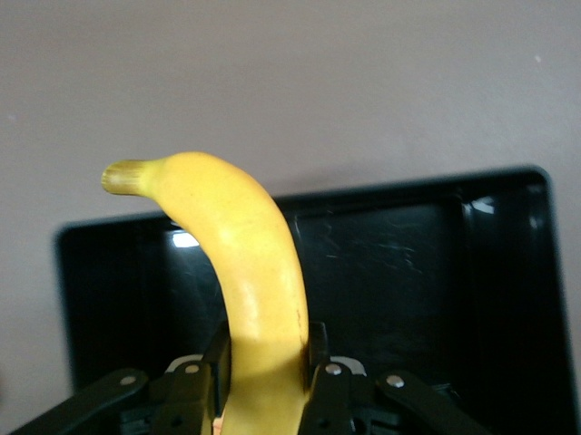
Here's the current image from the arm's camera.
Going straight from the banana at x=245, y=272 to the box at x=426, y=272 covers 22.5 centimetres.
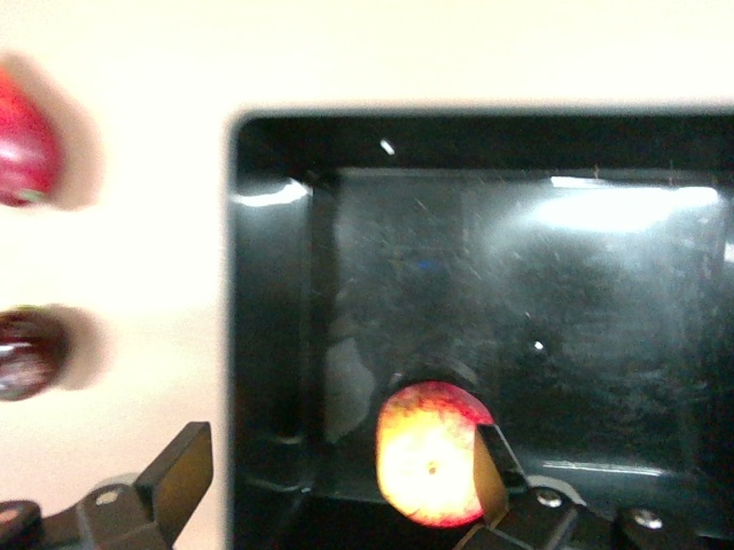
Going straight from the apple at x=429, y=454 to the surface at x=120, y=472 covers 24.8 centimetres.
